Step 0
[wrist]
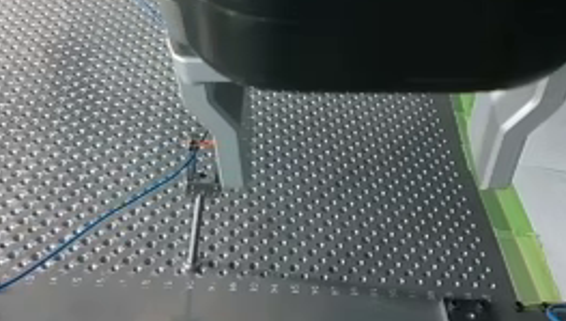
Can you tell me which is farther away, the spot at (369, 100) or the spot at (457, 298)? The spot at (369, 100).
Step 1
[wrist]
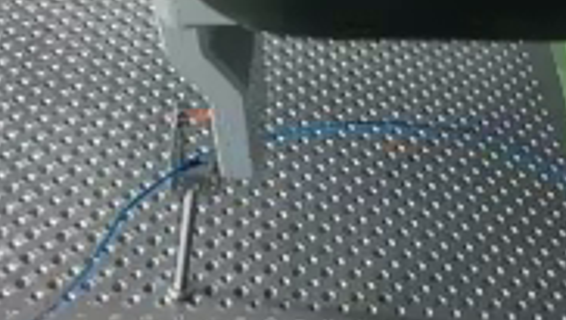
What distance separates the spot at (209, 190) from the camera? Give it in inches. Approx. 27.8 in.
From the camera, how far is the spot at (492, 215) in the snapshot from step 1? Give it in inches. Approx. 28.6 in.
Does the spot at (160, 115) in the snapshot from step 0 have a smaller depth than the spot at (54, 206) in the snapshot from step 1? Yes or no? No.
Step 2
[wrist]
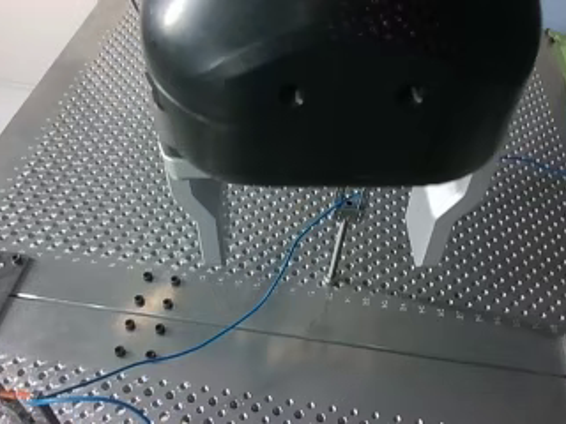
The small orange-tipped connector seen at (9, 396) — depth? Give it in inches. Approx. 12.9 in.
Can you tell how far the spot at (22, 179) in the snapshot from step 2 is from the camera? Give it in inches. Approx. 26.1 in.
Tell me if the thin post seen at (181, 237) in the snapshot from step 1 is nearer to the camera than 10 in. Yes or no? No.
